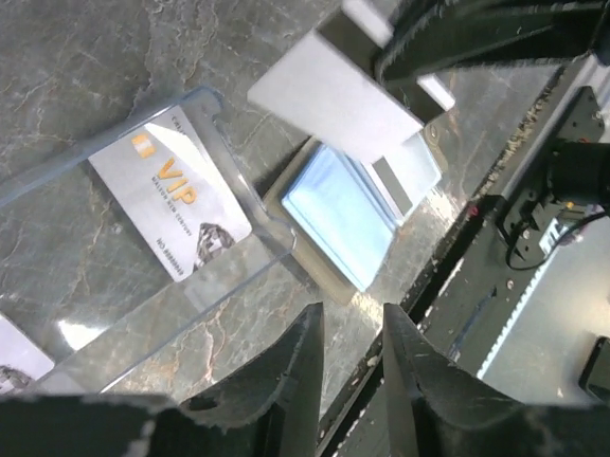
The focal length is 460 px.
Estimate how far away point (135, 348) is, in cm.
27.4
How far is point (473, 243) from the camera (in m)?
0.443
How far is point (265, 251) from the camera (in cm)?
31.3
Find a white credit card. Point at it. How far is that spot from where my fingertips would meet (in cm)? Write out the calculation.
Where the fingertips would meet: at (352, 312), depth ≈ 14.9 cm
White credit card: at (156, 168), depth ≈ 26.1 cm
Ahead = object depth - fingertip depth = 26.1 - 14.9 = 11.2 cm
Right of the fingertips ≈ -11.4 cm
Down from the fingertips ≈ -6.8 cm
Straight-line distance = √(ahead² + right² + down²) = √(11.2² + (-11.4)² + (-6.8)²) = 17.4 cm
